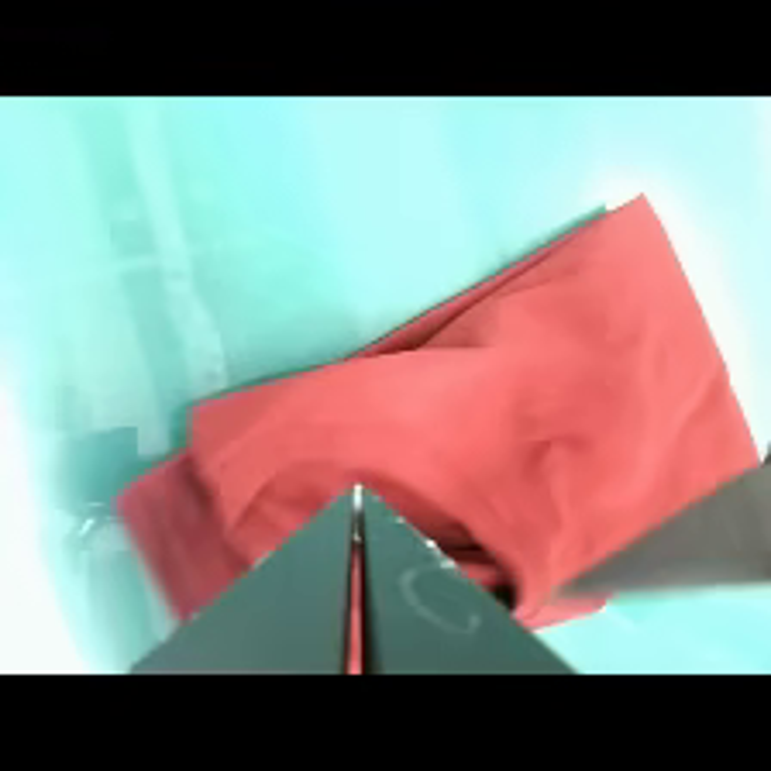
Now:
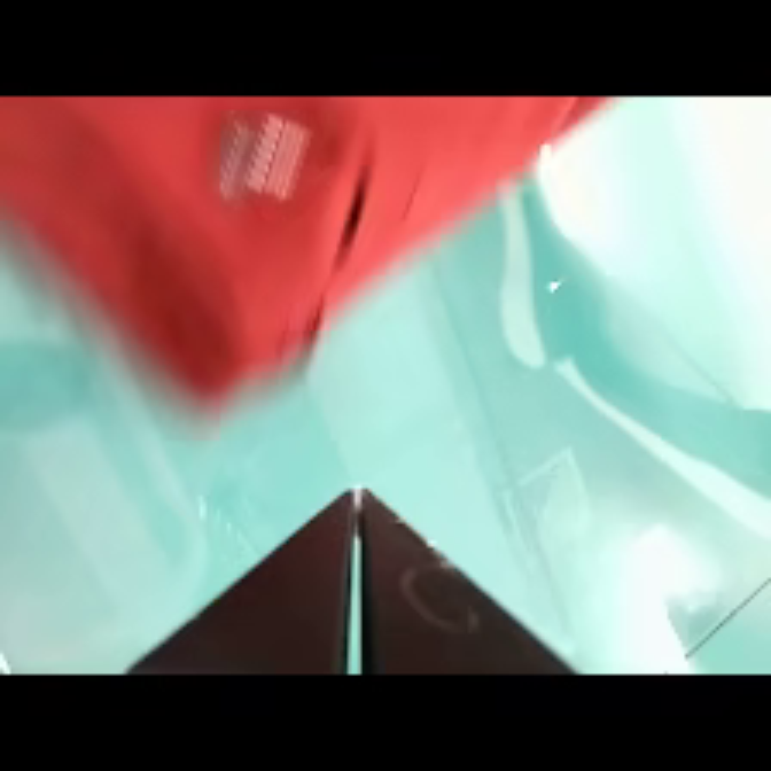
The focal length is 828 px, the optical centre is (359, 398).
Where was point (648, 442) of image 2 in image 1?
out of view
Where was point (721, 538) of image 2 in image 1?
out of view
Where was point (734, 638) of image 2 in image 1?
out of view
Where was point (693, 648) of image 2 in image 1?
out of view
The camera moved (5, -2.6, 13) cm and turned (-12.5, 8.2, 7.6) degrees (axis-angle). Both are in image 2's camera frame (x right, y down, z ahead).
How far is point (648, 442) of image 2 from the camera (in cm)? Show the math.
In image 1: out of view, so can't triangulate
Estimated depth ≈ 47.9 cm
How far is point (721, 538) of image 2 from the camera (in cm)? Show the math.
In image 1: out of view, so can't triangulate
Estimated depth ≈ 51.6 cm
